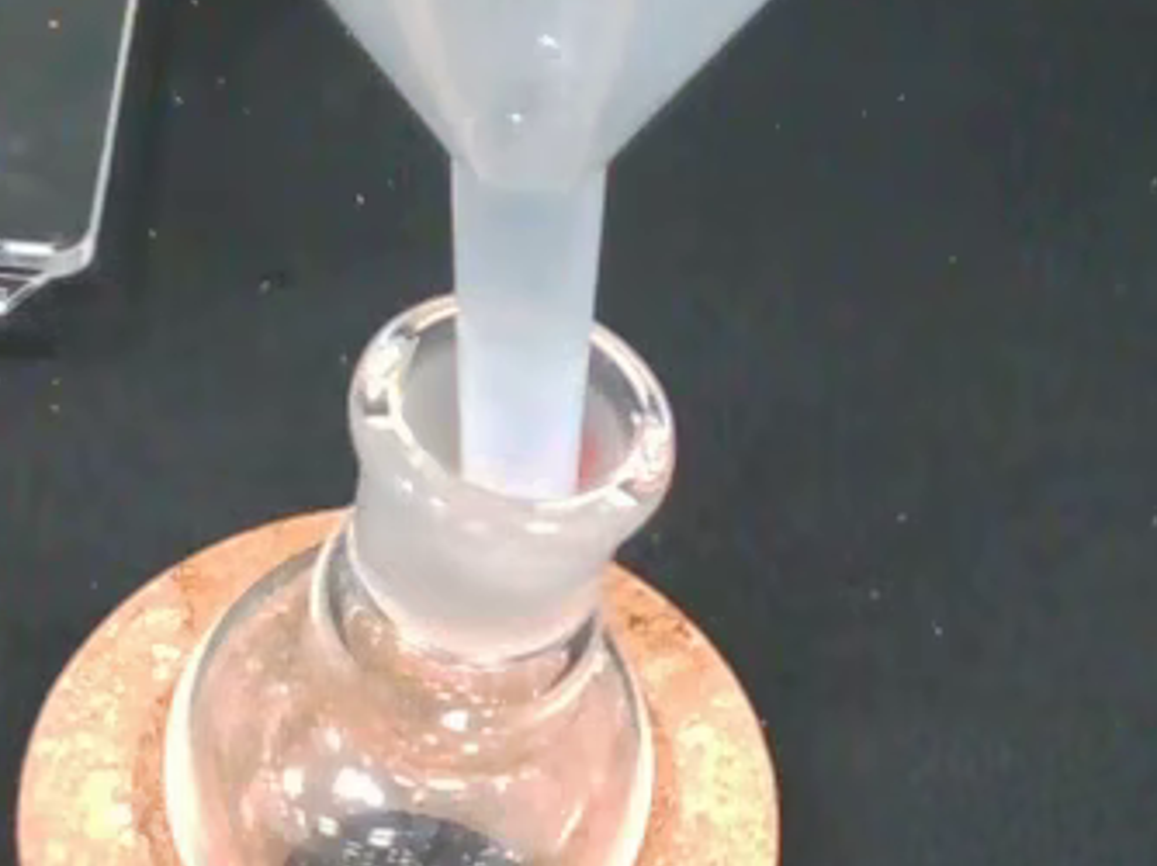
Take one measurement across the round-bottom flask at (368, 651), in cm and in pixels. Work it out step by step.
True size ≈ 4.2 cm
Endpoints: (204, 641), (626, 667)
Size in pixels = √((626 - 204)² + (667 - 641)²) = 423 px
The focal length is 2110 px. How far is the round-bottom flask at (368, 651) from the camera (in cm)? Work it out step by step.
Depth = focal length × true size / size in pixels = 2110 × 4.2 / 423 = 21.0 cm
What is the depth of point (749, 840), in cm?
22.3
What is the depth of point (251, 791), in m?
0.207
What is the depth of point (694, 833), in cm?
22.1
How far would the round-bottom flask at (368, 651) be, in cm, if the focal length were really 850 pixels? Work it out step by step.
Depth = focal length × true size / size in pixels = 850 × 4.2 / 423 = 8.4 cm
